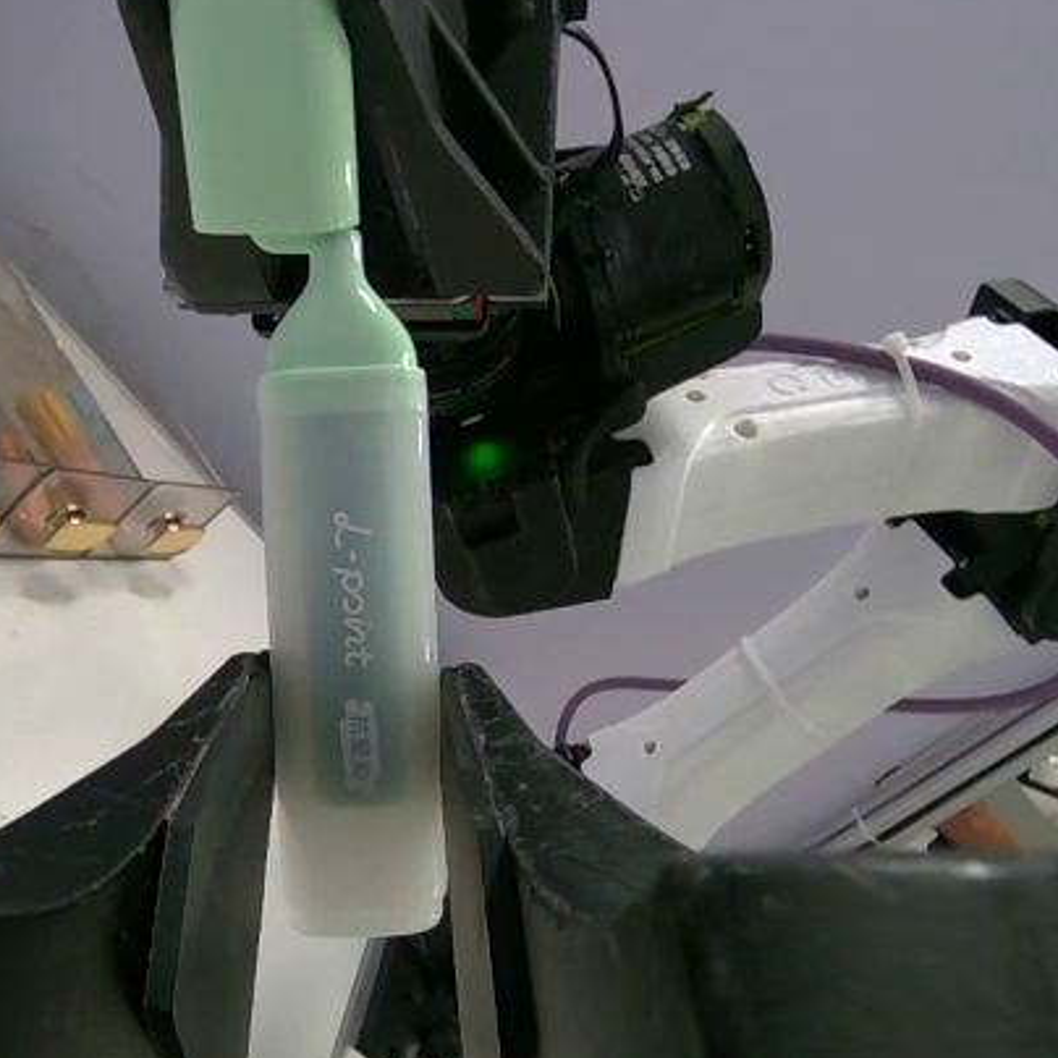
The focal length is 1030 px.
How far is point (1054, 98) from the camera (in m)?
0.629
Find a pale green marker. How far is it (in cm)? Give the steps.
Position in the image: (265, 77)
Edge pixels: (262, 431), (426, 408)
Span in pixels = sqrt((426 - 262)**2 + (431 - 408)**2) = 166 px
Physical span ~ 2.3 cm
Depth = focal length * physical span / span in pixels = 1030 * 2.3 / 166 = 14.3 cm
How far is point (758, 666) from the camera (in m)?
0.469
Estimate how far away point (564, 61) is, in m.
0.674
